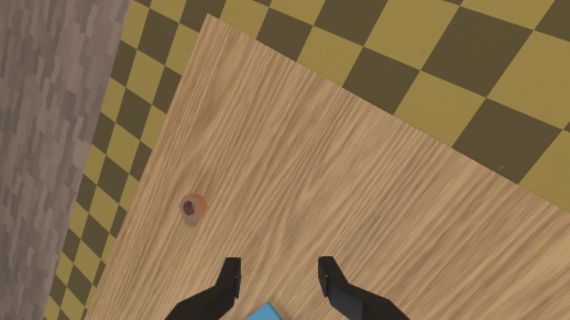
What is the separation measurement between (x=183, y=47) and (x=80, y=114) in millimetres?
1321

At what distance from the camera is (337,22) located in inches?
9.80

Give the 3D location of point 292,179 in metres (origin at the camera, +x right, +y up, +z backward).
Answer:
(0.006, -0.019, -0.275)

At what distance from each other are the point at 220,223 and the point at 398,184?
183 mm

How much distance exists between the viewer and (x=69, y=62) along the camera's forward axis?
51.85 inches

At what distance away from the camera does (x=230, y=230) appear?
307 millimetres

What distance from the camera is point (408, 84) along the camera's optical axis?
233mm

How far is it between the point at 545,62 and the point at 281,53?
0.188 meters

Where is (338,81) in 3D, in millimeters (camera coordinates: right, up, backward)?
(45, 66, -252)

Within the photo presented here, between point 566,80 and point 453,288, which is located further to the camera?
point 453,288

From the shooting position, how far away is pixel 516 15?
206 mm

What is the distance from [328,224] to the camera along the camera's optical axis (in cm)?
26.6

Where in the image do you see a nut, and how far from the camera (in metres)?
(188, 208), 0.319 metres

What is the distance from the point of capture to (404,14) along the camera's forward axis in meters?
0.230

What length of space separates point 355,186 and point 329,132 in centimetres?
5.2

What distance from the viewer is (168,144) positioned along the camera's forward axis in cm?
32.9
